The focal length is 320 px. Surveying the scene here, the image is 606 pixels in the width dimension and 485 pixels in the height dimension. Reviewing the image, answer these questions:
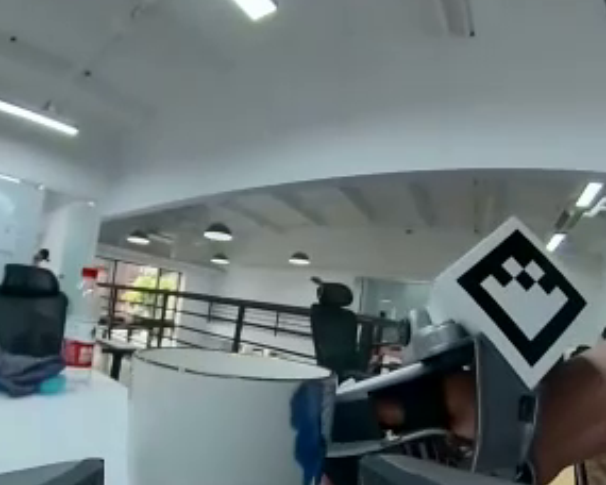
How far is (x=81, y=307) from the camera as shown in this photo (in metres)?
0.507

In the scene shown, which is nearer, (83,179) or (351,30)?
(351,30)

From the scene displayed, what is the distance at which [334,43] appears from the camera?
3304mm

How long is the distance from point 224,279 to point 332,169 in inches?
118.92

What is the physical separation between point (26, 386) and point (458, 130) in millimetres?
2989

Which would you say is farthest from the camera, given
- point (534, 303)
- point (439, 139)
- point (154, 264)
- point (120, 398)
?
point (154, 264)

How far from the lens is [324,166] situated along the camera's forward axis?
3.066 metres

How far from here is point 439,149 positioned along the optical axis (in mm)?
2595

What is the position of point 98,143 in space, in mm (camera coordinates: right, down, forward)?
(-3440, -1868, 4902)

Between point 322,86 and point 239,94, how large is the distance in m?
1.135

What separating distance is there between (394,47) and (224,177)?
2.221m

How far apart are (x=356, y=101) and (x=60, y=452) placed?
3.302 meters

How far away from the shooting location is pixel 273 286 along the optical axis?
5192mm

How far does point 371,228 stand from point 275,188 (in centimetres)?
268.9

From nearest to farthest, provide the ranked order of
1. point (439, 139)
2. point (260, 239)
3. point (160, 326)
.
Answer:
point (439, 139) → point (160, 326) → point (260, 239)

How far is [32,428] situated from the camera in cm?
28.1

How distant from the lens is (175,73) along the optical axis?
12.598 feet

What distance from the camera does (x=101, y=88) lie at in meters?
3.921

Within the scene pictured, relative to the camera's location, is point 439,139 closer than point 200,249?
Yes

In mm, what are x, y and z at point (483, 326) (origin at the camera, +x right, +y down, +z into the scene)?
(82, 34, 135)

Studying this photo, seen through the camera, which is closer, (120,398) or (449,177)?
(120,398)

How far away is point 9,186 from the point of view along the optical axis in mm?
3633

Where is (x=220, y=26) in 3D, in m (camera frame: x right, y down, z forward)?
(-0.795, -2.372, 3.194)
